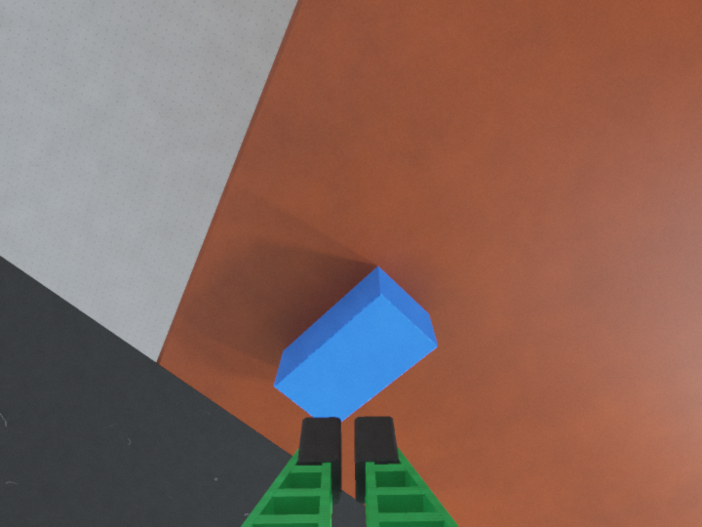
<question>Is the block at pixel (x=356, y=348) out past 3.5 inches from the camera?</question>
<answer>yep</answer>
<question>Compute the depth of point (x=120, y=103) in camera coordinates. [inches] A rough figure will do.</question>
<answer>The camera sees point (x=120, y=103) at a depth of 41 inches.</answer>
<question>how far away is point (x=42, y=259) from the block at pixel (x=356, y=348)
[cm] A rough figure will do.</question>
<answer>Measured point to point, the block at pixel (x=356, y=348) and point (x=42, y=259) are 133 centimetres apart.</answer>
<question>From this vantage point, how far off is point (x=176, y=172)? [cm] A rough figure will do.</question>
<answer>Along the camera's viewing axis, point (x=176, y=172) is 111 centimetres out.</answer>
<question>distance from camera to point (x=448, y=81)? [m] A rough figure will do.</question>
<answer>The camera is separated from point (x=448, y=81) by 0.15 metres.</answer>
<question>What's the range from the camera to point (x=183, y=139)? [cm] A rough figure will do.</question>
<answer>Along the camera's viewing axis, point (x=183, y=139) is 108 centimetres out.</answer>
